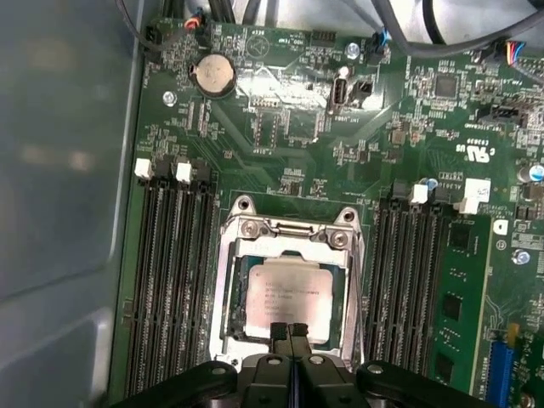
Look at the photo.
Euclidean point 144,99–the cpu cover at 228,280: 4 in.
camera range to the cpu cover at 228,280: 7 in.
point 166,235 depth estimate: 7 in.
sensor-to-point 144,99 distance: 7 in.
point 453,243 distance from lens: 6 in.
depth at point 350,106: 7 in.
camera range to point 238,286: 7 in.
